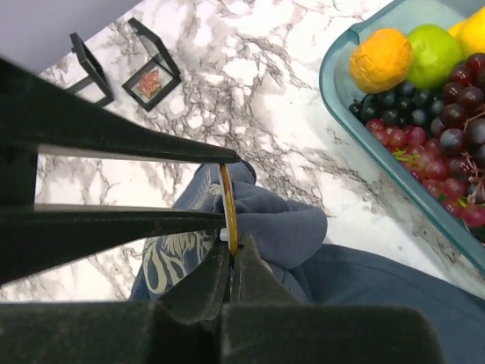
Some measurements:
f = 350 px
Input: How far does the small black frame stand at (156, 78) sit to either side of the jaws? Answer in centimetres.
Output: Left 12.6 centimetres
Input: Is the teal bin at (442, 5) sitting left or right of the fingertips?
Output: Right
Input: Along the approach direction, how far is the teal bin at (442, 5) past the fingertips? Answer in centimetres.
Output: ~31.9 centimetres
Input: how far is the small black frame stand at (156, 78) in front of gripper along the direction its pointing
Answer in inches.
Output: ~15.0 inches
